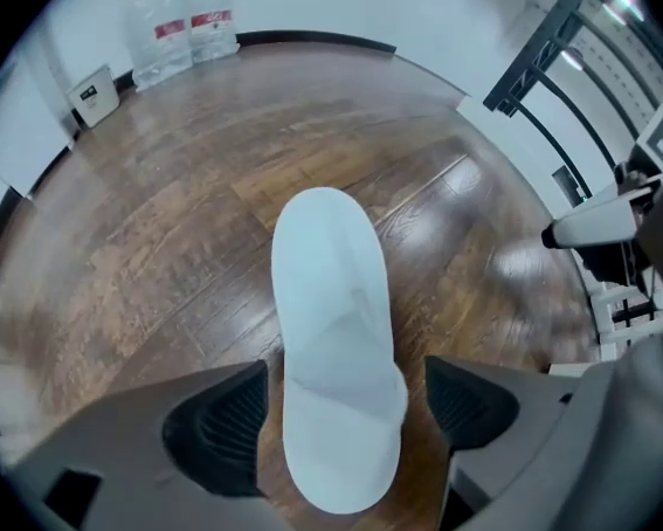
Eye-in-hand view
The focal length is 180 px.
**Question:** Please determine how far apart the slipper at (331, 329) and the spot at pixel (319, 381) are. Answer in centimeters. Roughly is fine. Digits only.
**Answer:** 4

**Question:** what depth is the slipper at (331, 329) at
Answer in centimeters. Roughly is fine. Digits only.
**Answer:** 12

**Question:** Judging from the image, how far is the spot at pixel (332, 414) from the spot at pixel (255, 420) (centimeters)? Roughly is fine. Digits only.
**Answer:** 7

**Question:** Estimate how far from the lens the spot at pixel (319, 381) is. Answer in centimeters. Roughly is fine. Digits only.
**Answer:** 11

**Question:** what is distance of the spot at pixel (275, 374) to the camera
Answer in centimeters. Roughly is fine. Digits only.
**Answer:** 13

